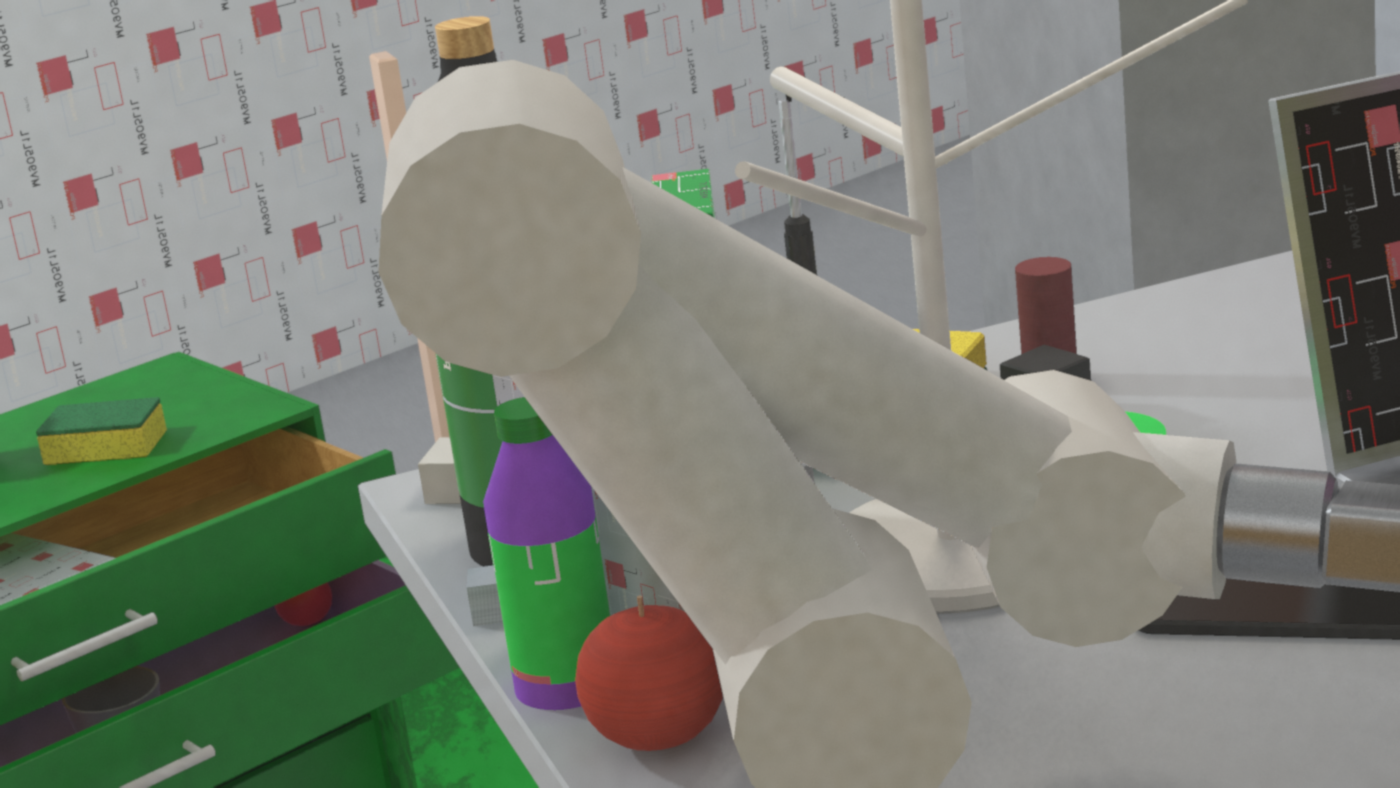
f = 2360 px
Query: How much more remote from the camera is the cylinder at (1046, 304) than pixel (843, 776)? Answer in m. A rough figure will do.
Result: 0.6
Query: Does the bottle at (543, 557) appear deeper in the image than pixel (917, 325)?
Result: no
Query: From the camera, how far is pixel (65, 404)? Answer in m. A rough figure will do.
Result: 2.6
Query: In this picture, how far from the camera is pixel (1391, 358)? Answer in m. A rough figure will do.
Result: 1.3
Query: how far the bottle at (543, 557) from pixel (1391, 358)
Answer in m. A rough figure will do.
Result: 0.5
